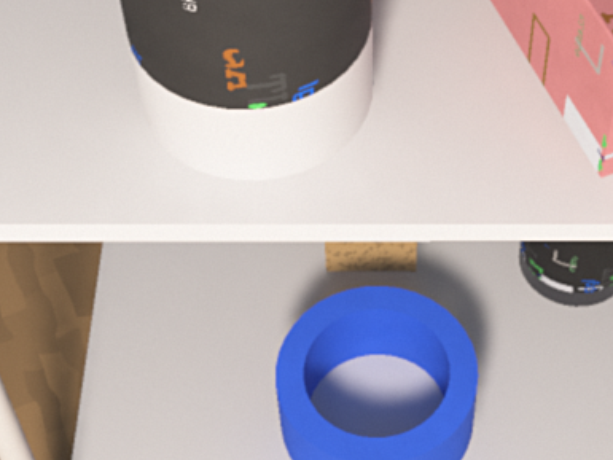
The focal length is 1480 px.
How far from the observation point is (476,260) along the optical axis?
0.86m

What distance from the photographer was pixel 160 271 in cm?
86.9

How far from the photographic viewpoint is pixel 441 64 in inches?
22.46

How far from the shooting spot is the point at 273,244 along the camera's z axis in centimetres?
87.7

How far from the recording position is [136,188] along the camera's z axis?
1.779 feet

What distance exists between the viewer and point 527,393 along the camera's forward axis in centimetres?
81.1
